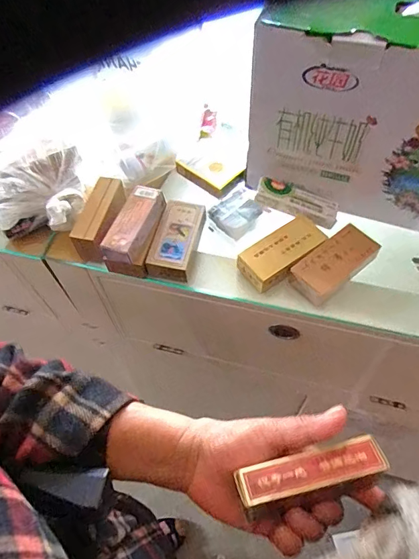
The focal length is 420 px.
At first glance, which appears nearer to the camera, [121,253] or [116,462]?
[116,462]

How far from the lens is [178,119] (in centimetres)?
59.6

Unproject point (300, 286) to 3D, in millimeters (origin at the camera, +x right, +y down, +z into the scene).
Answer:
(105, 7, 498)

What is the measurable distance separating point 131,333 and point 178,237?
0.899ft

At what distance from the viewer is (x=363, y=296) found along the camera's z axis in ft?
2.127

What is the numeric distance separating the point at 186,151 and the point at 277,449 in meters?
0.465

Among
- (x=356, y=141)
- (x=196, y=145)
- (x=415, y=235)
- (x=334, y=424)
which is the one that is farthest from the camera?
(x=196, y=145)

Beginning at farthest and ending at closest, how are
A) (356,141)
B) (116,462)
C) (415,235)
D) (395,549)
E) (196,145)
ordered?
1. (196,145)
2. (415,235)
3. (356,141)
4. (116,462)
5. (395,549)

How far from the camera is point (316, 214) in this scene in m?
0.543

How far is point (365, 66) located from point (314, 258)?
0.668 feet

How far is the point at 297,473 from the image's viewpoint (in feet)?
0.965

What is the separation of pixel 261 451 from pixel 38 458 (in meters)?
0.166

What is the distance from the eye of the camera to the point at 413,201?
0.516 meters

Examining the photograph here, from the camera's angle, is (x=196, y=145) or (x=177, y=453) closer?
(x=177, y=453)

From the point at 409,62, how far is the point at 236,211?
0.249 meters

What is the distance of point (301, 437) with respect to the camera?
30.4cm

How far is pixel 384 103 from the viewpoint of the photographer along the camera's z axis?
42.8cm

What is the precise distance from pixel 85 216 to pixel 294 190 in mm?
270

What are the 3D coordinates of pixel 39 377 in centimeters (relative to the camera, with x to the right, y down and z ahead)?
(-13.7, 7.8, 33.2)

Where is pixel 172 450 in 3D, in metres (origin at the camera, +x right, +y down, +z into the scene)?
(-0.030, 0.135, 0.332)

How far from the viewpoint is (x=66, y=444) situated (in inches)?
12.26

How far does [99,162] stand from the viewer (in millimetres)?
604

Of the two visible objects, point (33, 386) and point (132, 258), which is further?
point (132, 258)
